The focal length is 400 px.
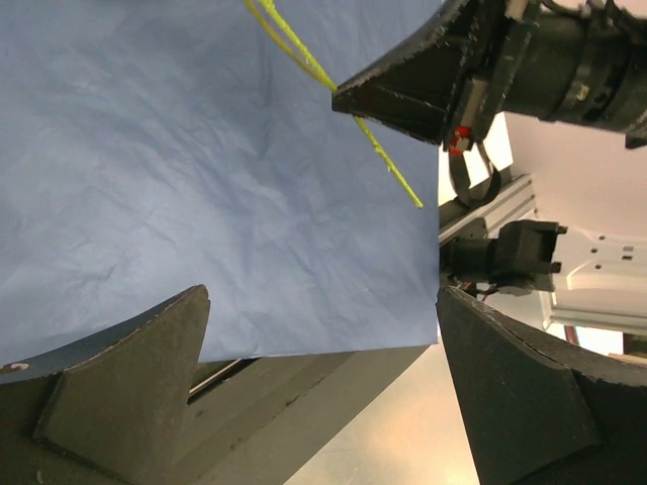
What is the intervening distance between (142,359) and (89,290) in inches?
8.91

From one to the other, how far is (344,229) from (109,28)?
27.8 cm

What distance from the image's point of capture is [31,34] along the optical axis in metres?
0.264

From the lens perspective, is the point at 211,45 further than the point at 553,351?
Yes

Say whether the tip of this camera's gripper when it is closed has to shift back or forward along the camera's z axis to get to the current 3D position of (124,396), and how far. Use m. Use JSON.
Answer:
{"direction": "back", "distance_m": 0.061}

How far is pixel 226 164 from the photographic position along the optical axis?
13.99 inches

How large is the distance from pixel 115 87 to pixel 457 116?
0.817 ft

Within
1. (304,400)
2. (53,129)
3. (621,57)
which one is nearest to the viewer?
(621,57)

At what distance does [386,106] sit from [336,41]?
0.737ft

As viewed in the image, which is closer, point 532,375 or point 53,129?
point 532,375

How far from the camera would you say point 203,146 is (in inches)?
13.43

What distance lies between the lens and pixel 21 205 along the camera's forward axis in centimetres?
25.9

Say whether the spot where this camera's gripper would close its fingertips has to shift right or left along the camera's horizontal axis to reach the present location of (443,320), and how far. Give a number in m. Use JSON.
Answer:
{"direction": "right", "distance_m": 0.043}

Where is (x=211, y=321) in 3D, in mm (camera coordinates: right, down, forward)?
(-100, 63, 344)

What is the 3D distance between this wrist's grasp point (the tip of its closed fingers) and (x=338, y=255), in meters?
0.291

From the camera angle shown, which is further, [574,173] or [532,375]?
[574,173]

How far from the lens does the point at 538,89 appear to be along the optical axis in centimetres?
21.9

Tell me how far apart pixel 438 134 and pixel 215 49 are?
0.218 m

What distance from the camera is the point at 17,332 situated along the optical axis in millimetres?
257

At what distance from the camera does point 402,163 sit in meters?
0.511

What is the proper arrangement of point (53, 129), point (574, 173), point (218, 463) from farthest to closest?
point (574, 173) → point (218, 463) → point (53, 129)

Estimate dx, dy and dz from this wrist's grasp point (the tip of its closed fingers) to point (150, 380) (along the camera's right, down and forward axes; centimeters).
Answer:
(-4.3, 1.6, -4.9)

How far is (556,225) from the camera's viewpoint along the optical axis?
459 millimetres

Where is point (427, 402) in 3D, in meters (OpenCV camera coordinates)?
(0.137, 0.209, 0.537)

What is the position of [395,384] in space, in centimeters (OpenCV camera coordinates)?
(8.7, 17.0, 49.5)

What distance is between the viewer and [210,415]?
34.0 centimetres

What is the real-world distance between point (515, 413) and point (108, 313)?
0.288 meters
